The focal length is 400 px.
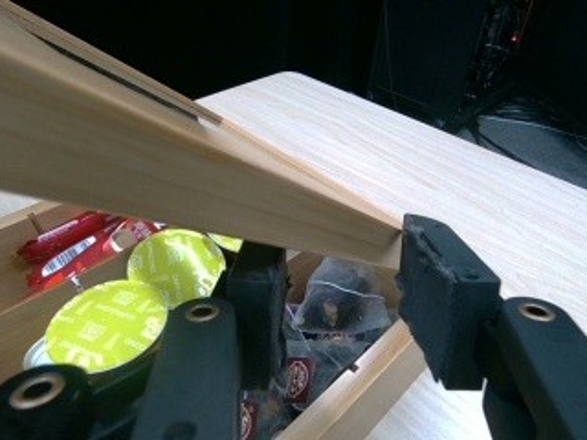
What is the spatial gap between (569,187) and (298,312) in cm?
35.4

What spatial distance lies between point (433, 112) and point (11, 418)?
1.777 metres

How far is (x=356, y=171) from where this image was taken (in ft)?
1.391

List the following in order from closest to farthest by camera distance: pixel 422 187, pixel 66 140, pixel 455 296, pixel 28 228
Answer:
pixel 66 140
pixel 455 296
pixel 28 228
pixel 422 187

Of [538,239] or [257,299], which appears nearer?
[257,299]

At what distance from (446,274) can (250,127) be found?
45.1 centimetres

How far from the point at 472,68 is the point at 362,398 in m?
1.694

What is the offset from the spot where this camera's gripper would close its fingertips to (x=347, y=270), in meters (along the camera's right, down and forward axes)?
(0.016, 0.021, 0.105)

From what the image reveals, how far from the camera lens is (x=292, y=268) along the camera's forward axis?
22.6cm

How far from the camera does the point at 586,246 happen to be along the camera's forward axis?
33.9cm

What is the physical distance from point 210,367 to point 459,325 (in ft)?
0.145

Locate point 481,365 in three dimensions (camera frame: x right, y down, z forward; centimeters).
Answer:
(3.4, 2.7, 7.1)

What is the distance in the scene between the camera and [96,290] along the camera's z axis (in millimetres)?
203

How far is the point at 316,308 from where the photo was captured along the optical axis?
21.3cm

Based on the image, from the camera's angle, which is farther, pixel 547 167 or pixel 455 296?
pixel 547 167

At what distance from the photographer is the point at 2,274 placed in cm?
25.9

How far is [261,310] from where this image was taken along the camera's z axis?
0.073 metres

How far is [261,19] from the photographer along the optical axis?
1428mm

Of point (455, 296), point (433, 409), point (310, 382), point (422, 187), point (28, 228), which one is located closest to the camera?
point (455, 296)

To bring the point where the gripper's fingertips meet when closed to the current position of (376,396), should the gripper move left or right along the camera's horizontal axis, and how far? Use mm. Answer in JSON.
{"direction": "right", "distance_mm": 28}

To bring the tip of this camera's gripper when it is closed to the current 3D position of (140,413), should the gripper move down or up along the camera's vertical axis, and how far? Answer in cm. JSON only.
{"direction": "down", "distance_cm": 1.7}

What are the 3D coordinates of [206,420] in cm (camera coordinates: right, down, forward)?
(-1.0, 2.4, 4.7)

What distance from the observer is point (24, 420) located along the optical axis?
51 mm

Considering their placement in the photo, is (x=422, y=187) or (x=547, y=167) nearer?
(x=422, y=187)

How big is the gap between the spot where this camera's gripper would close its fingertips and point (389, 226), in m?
0.021

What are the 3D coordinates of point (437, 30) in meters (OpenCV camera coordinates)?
(0.533, -0.703, 1.447)

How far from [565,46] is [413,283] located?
1.961 m
